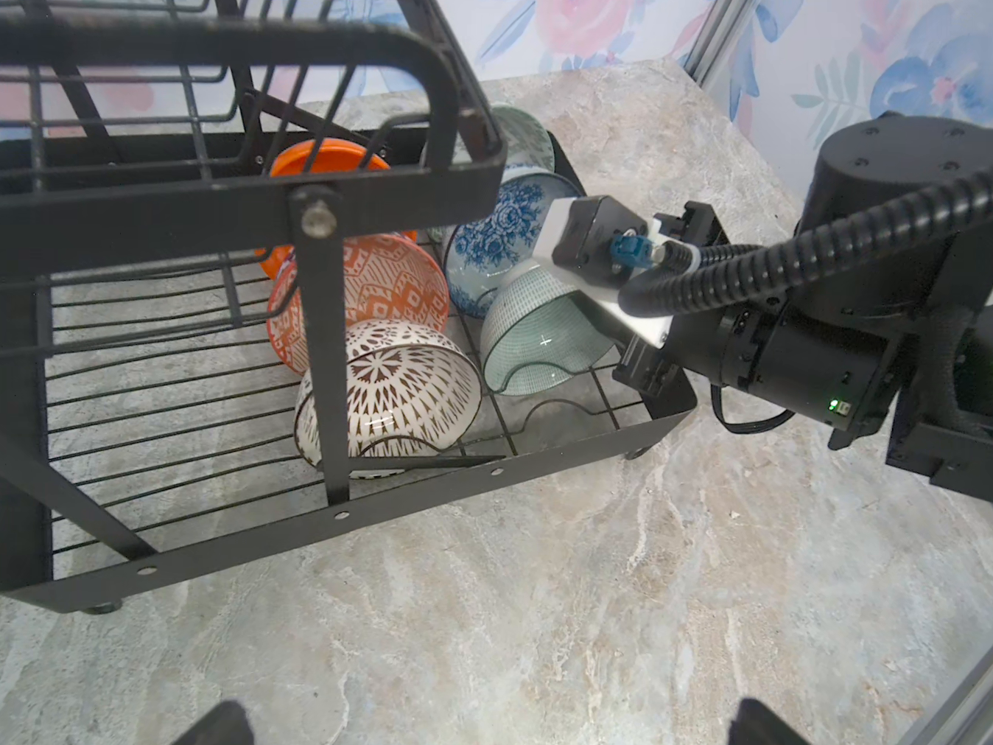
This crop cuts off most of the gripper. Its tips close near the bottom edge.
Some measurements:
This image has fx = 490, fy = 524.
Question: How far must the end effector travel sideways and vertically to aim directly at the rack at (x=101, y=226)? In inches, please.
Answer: left 3.4 inches, then up 3.1 inches

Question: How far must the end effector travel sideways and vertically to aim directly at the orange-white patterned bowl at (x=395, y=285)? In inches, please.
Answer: left 2.4 inches, then up 1.0 inches

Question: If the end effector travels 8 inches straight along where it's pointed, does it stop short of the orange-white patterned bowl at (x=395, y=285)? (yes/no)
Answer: yes

